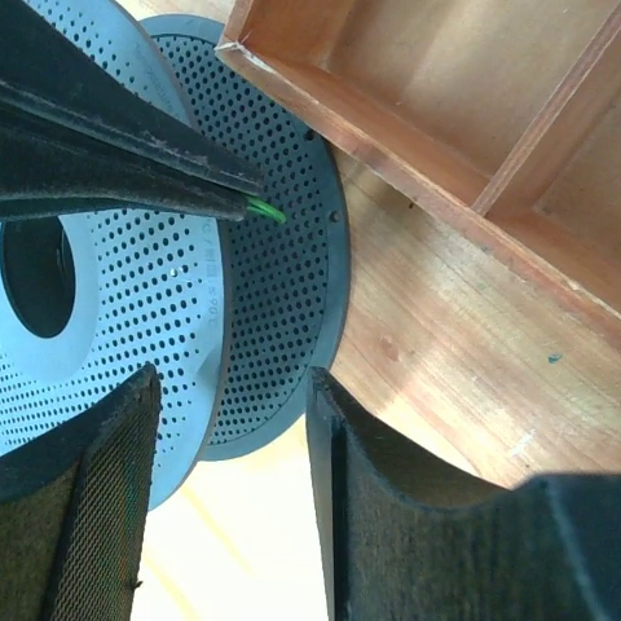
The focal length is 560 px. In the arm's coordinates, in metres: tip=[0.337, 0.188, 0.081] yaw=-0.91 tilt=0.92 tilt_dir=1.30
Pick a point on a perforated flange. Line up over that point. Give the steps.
Perforated flange: at (291, 259)
Where the gripper would land: (357, 336)
Gap right in the picture: about -0.026 m
Gap up in the picture: about 0.027 m
Picture right, in the arm's axes = (cos(yaw), sin(yaw)) = (cos(-0.91), sin(-0.91)) = (0.614, -0.790)
Picture up, in the arm's axes = (-sin(yaw), cos(yaw)) = (0.790, 0.614)
Move = gap right * picture right + gap up * picture up = -0.026 * (0.614, -0.790) + 0.027 * (0.790, 0.614) = (0.005, 0.037) m
New position = tip + move = (0.337, 0.188) + (0.005, 0.037) = (0.342, 0.225) m
Distance to move = sqrt(0.005^2 + 0.037^2) = 0.037 m
Lined up to begin with (within 0.02 m)? 0.037 >= 0.02, so no
